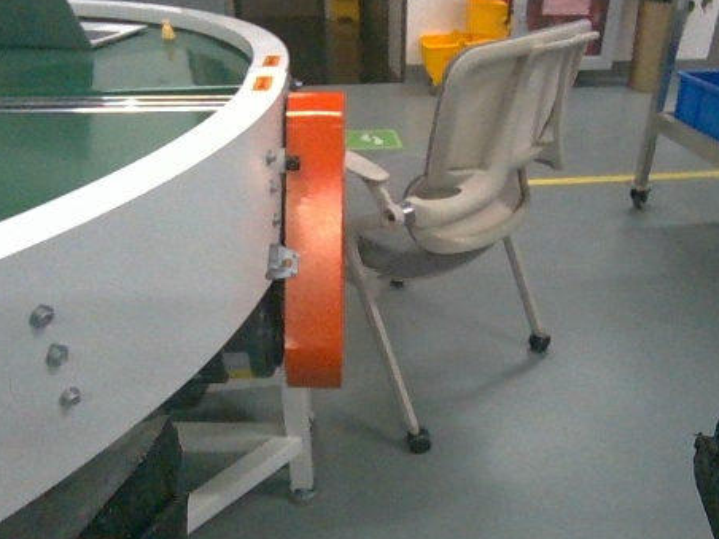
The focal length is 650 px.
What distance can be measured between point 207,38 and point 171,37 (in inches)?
3.16

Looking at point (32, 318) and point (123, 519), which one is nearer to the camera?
point (123, 519)

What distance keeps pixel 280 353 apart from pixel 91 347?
1.288 ft

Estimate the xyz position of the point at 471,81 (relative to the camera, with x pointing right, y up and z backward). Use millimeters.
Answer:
(187, 313, -1069)

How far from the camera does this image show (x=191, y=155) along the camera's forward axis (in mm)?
707

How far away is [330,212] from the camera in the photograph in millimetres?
937

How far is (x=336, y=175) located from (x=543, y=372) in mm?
996

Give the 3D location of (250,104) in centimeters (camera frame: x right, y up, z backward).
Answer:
(-14.5, 22.1, -87.1)

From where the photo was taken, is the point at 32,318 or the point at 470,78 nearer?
the point at 32,318

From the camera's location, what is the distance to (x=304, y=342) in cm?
93.5

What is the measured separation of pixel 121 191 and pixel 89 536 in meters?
0.587

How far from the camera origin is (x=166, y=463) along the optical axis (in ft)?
0.309

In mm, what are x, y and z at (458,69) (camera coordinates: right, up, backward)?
(161, 325, -1038)

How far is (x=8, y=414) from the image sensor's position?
54.6cm

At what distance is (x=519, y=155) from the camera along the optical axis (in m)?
1.287

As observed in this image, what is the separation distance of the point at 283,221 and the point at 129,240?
352mm

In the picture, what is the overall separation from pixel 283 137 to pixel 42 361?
496 mm

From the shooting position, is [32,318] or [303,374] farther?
[303,374]

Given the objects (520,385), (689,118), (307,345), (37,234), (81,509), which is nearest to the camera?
(81,509)

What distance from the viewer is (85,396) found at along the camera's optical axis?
604mm

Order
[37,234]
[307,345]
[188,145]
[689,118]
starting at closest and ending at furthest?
[37,234], [188,145], [307,345], [689,118]

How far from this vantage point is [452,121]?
43.76 inches

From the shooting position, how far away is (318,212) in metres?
0.937
